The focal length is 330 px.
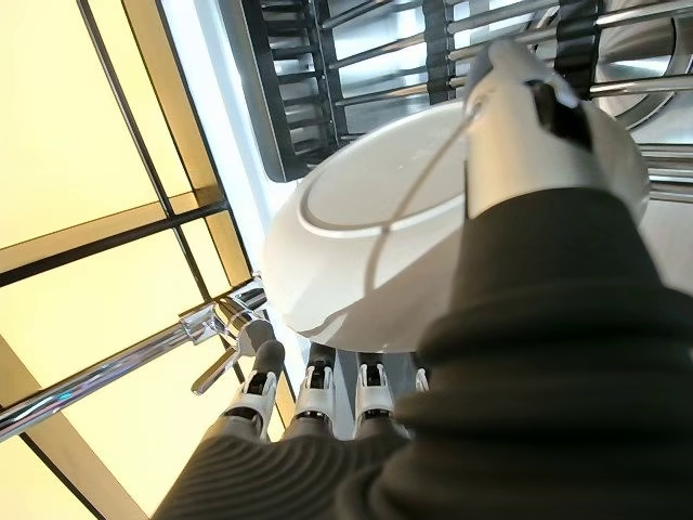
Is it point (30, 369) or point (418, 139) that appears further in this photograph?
point (30, 369)

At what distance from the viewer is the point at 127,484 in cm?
44.1

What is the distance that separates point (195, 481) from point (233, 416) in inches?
1.17

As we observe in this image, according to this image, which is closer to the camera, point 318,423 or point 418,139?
point 318,423

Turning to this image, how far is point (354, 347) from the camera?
0.386 feet

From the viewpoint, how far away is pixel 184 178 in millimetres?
378

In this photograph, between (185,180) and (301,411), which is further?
(185,180)

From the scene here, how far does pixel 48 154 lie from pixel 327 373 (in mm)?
356

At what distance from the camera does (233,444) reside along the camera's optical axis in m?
0.08

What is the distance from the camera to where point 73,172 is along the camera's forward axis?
1.059 feet

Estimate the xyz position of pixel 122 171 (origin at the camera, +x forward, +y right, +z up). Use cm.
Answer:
(34.7, -22.4, 9.6)

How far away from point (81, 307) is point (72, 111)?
0.20 m

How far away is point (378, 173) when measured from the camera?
16.0 centimetres

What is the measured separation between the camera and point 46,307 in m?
0.34

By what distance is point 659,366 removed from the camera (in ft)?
0.15

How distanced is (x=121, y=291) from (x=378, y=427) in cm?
38.0

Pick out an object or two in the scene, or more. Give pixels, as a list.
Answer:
- plate (369, 233)

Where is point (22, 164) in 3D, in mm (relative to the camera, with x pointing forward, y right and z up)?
(299, -285, 90)
